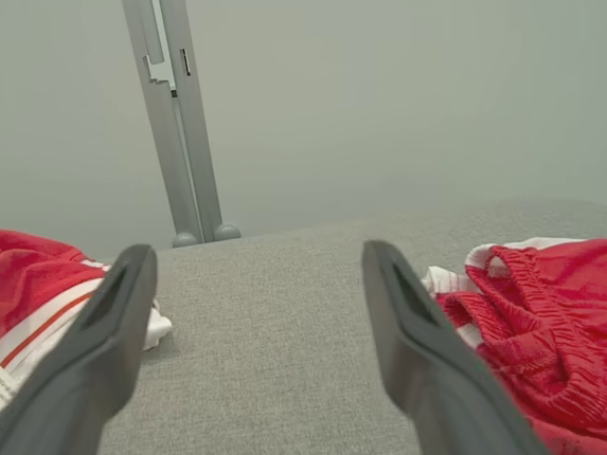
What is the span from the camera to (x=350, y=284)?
0.39 meters

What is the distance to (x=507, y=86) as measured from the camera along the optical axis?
0.76 m

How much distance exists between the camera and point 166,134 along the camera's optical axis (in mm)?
712

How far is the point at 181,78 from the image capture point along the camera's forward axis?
0.69 m

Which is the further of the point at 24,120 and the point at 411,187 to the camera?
the point at 411,187

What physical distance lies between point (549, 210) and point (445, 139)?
0.30 metres

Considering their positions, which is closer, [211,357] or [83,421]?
[83,421]

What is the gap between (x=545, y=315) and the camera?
0.29 m

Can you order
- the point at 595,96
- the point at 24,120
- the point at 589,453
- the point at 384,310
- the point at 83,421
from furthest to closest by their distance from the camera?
the point at 595,96, the point at 24,120, the point at 589,453, the point at 384,310, the point at 83,421

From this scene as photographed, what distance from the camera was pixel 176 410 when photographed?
0.28 meters

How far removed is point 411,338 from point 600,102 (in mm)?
842

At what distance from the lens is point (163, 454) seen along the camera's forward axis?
10.01 inches

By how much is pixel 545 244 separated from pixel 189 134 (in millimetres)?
507

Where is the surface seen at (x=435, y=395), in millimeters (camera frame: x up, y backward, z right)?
(-24, -78, 19)

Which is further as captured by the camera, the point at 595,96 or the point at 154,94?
the point at 595,96

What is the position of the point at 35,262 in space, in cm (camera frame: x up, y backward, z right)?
(-2.3, -31.1, -17.0)

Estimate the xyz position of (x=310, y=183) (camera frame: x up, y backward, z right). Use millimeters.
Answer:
(65, -782, 9)

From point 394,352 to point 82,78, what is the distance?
2.241 ft

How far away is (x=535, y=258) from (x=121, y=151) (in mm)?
561

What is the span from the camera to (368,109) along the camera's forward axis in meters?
0.75

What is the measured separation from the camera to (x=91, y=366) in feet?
0.25

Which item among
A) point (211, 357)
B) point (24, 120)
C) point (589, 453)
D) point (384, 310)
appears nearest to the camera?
point (384, 310)

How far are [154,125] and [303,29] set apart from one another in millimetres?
240
